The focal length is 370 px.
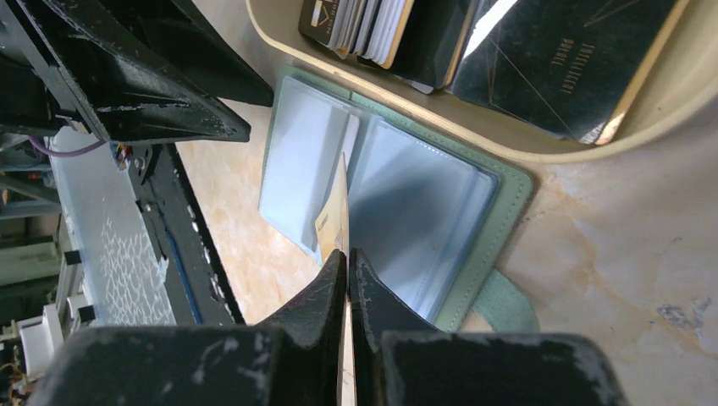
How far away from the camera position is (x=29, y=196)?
2970mm

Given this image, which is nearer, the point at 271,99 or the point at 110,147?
the point at 271,99

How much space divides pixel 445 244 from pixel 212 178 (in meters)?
0.231

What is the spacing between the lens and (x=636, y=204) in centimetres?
11.7

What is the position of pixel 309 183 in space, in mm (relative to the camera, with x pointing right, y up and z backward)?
(-29, 12, -212)

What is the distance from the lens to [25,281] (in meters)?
4.444

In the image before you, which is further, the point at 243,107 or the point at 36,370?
the point at 36,370

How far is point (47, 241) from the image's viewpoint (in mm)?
4694

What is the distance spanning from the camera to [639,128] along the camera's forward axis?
0.357 ft

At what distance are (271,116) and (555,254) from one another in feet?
0.573

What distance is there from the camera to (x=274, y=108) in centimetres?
22.6

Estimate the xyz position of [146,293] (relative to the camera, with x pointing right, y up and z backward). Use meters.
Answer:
(-0.268, -0.110, -0.457)

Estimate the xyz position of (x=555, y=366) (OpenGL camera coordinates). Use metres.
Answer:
(0.017, -0.014, -0.031)

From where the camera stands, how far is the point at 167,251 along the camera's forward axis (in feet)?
1.282

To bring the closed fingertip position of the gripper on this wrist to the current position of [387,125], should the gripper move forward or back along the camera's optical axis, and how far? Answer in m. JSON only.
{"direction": "forward", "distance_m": 0.024}

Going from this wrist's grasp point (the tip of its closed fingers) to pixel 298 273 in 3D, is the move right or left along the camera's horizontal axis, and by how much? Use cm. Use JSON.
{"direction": "left", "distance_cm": 3.7}

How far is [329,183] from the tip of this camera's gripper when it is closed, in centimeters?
6.2

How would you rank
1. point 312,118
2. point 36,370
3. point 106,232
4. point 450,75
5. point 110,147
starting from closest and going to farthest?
point 450,75
point 312,118
point 110,147
point 106,232
point 36,370

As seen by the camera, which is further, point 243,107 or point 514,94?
point 243,107

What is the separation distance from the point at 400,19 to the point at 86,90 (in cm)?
16.5

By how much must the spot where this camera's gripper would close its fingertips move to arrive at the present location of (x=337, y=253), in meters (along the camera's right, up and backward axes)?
(-0.004, 0.003, 0.015)

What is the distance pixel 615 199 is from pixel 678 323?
42 millimetres

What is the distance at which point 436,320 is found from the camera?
0.172 m

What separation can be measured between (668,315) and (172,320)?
0.431 m

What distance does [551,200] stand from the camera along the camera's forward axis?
0.438ft

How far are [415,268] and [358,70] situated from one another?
0.090 metres

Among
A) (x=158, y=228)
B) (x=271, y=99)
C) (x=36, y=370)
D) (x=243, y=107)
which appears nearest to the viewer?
(x=271, y=99)
